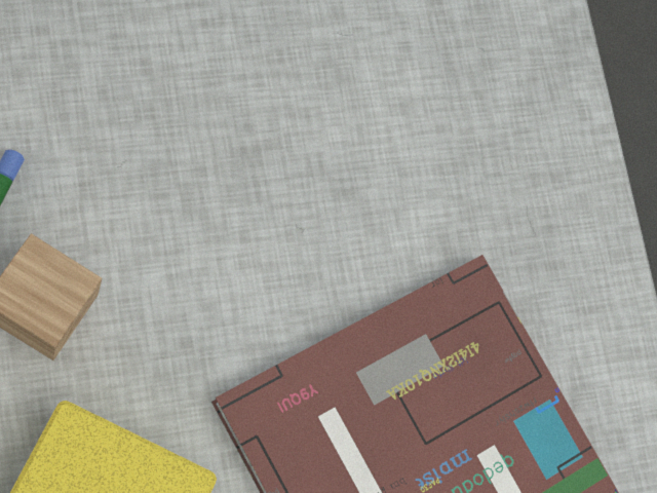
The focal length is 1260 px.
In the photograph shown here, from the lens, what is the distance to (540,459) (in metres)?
0.598

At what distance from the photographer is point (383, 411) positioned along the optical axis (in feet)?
1.925

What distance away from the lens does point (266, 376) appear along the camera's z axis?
0.579m

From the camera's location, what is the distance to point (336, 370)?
587mm

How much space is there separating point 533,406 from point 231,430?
0.145 metres

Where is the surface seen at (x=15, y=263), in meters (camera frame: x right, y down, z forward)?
(-0.134, 0.007, 0.545)

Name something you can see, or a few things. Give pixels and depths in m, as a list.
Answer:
- cube (41, 297): 0.543 m

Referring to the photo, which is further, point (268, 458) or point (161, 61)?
point (161, 61)

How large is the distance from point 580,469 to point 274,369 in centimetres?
15.5

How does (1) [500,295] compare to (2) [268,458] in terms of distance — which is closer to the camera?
(2) [268,458]

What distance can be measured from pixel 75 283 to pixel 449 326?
178mm

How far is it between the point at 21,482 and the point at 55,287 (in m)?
0.084

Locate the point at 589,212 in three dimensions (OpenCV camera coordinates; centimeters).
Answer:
(13.5, -1.8, 65.4)

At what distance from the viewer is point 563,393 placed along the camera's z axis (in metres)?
0.625

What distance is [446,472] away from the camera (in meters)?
0.586

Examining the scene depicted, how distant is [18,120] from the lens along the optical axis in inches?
23.55

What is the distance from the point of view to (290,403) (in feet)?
1.896
